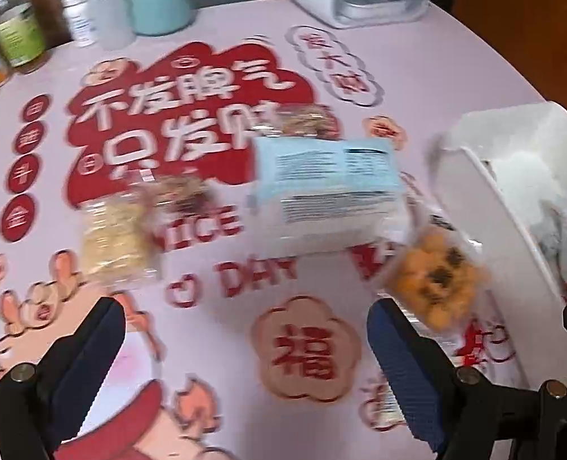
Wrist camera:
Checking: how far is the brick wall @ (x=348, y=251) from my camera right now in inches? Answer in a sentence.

This image doesn't seem to have a brick wall in it.

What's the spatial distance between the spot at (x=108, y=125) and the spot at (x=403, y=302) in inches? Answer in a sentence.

A string stretched from the spot at (x=108, y=125) to the spot at (x=403, y=302) would measure 15.0 in.

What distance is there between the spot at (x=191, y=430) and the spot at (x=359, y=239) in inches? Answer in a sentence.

The spot at (x=191, y=430) and the spot at (x=359, y=239) are 8.4 in apart.

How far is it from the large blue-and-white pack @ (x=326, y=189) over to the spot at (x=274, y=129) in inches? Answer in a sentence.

The Euclidean distance from the large blue-and-white pack @ (x=326, y=189) to the spot at (x=274, y=129) measures 3.8 in.

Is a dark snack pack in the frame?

Yep.

